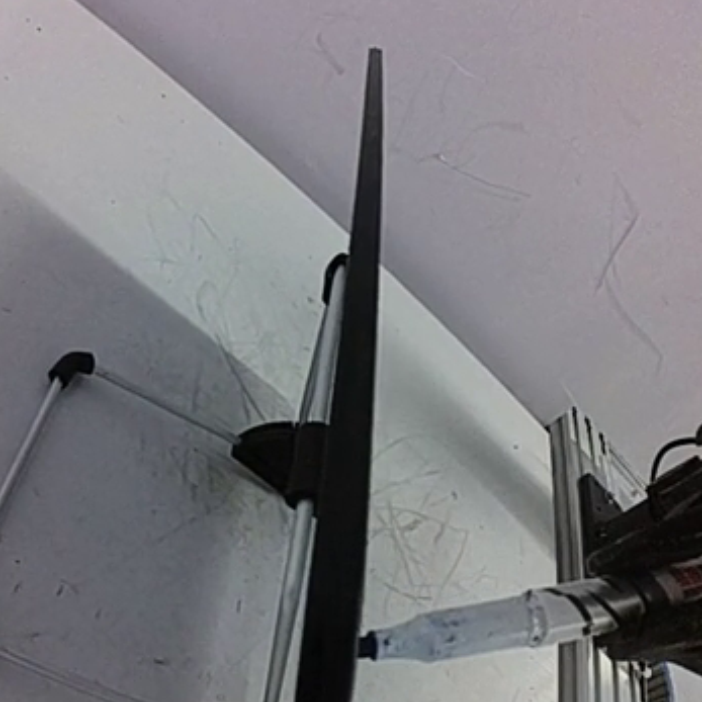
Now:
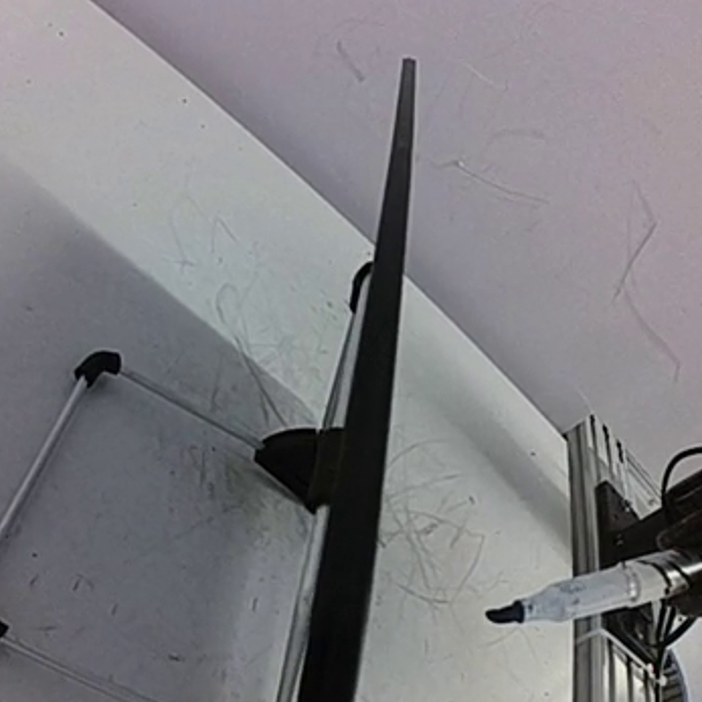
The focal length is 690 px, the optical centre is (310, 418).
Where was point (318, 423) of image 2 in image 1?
[295, 417]
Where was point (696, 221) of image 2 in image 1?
[678, 213]
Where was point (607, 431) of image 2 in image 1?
[590, 423]
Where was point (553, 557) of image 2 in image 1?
[537, 551]
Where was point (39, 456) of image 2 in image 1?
[20, 460]
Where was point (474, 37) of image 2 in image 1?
[455, 30]
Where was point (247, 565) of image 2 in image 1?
[231, 566]
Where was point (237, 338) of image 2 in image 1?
[218, 336]
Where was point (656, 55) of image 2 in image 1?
[638, 48]
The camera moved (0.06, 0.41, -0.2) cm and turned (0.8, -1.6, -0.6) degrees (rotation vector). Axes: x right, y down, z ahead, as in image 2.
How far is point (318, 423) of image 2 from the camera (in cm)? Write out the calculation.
In image 1: (295, 417)
Lens distortion: small
Corrected for the turn = (295, 417) rotated by (-0.8, 1.6, 0.6) degrees = (314, 427)
Disparity in x = 314 - 318 = -4 px, too small to triangulate
Estimated depth ~ 42.7 cm
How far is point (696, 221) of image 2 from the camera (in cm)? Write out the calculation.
In image 1: (678, 213)
Lens distortion: too large to triangulate
Estimated depth ~ 57.9 cm
